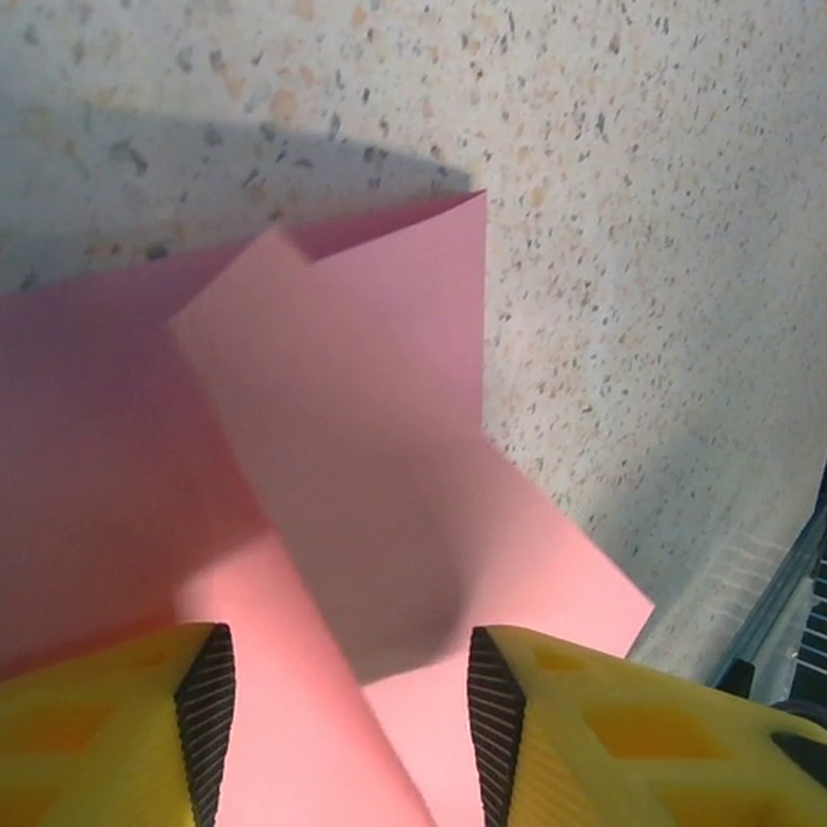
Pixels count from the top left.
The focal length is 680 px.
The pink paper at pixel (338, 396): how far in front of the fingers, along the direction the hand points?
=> Approximately 2.8 cm.
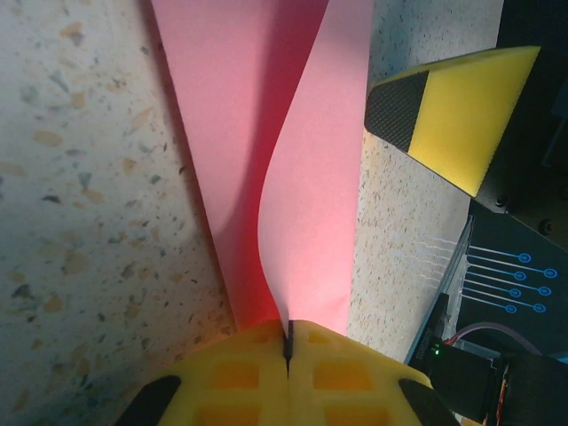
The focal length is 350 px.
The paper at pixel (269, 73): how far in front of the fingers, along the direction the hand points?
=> Approximately 2.1 cm.
